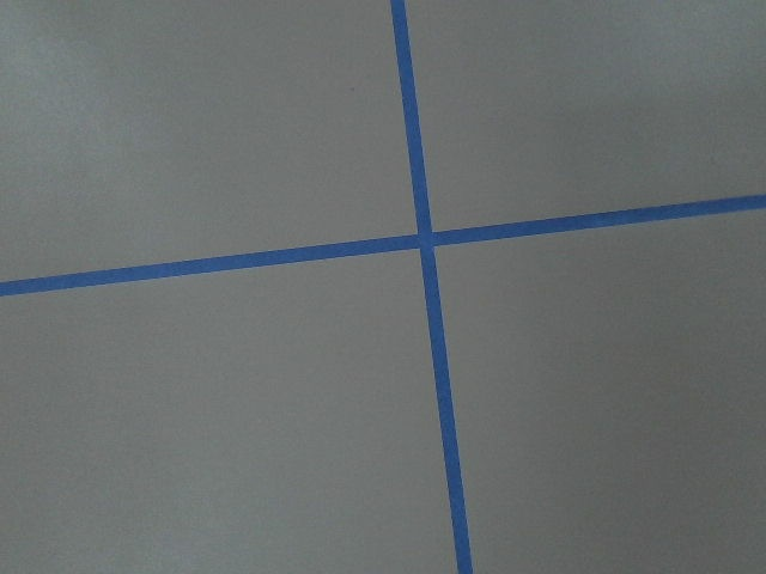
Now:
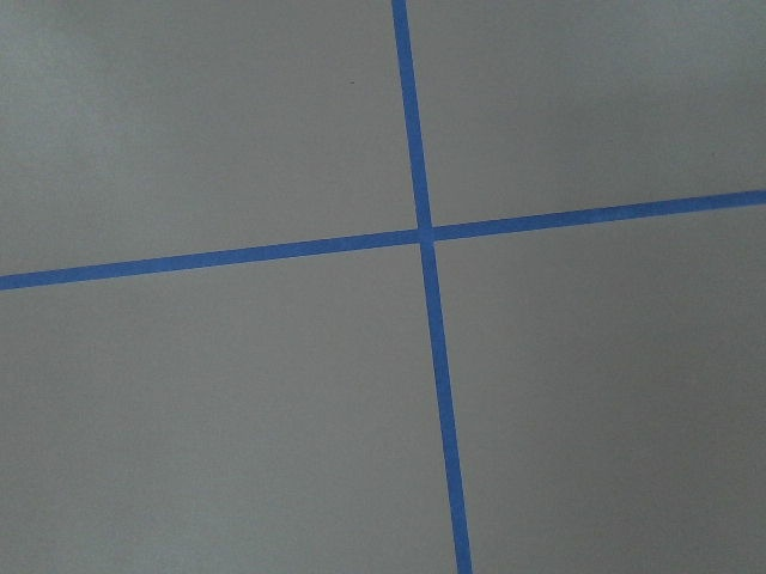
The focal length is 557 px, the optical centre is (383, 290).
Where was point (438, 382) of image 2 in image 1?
[439, 386]
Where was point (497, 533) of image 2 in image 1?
[498, 538]
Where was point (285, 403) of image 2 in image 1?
[286, 408]
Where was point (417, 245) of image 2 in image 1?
[417, 250]
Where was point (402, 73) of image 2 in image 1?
[402, 79]
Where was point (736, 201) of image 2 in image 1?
[735, 205]
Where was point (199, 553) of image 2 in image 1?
[200, 558]
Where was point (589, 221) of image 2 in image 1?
[589, 226]
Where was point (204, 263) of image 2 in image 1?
[204, 269]
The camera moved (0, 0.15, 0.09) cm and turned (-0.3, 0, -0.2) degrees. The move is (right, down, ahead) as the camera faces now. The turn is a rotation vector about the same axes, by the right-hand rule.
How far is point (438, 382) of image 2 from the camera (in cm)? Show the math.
Match in image 1: (439, 386)
Lens distortion: small
Corrected for the turn = (439, 386) rotated by (0.3, 0, 0.2) degrees = (439, 383)
Parallax in x = 439 − 438 = 1 px, too small to triangulate
Depth by eye ≈ 38.1 cm
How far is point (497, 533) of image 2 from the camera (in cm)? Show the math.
Match in image 1: (498, 538)
Lens distortion: small
Corrected for the turn = (498, 538) rotated by (0.3, 0, 0.2) degrees = (497, 535)
Parallax in y = 535 − 533 = 2 px, too small to triangulate
Depth by eye ≈ 37.6 cm
